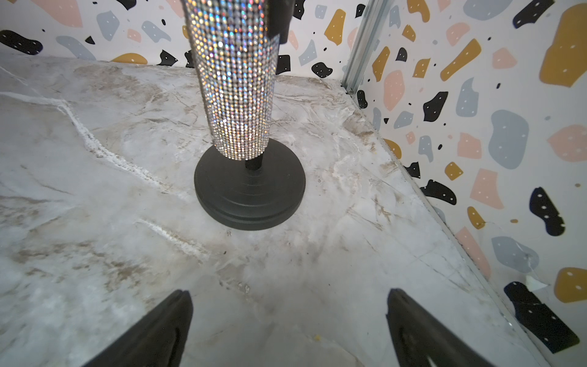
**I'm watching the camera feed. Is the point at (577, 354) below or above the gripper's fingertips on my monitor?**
Below

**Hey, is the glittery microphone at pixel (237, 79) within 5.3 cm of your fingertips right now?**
No

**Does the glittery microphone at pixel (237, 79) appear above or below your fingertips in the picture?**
Above

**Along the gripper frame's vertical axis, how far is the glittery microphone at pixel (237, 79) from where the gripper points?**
8.5 cm up

